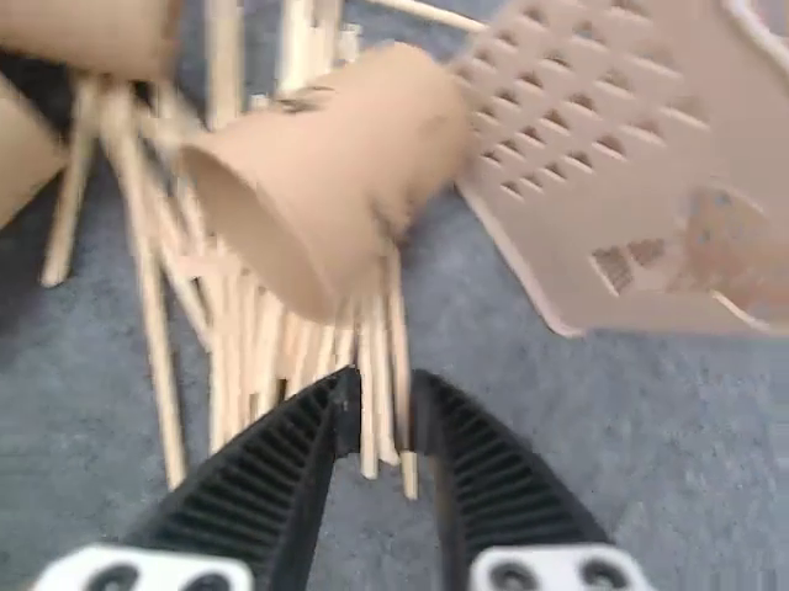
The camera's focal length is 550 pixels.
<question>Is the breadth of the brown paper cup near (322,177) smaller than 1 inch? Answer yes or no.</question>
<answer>no</answer>
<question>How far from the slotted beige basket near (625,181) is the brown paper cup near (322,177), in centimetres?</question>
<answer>Close to 10.0 centimetres.</answer>
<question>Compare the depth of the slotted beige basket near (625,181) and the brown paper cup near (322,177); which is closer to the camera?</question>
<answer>The brown paper cup sits closer.</answer>
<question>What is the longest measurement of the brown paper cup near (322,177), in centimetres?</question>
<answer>It's about 9.8 centimetres long.</answer>
